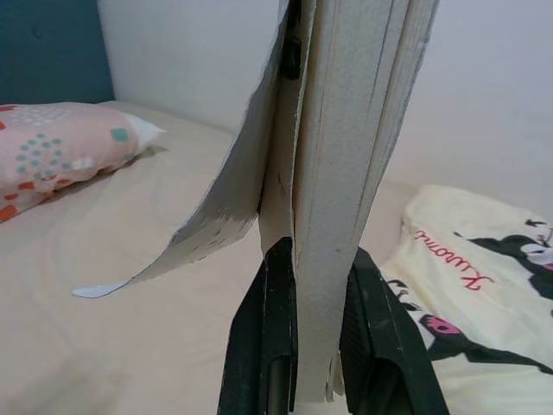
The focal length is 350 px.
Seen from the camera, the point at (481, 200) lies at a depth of 30.1 inches.
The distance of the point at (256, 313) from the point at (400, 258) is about 22.9 inches.
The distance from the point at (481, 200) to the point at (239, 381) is 32.9 inches.
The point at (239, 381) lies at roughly 2.4 inches from the camera.
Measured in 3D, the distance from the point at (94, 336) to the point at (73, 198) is 15.4 inches.
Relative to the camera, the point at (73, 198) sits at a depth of 30.8 inches.
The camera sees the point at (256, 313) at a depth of 2.8 inches.
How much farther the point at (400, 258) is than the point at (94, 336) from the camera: 4.0 inches.
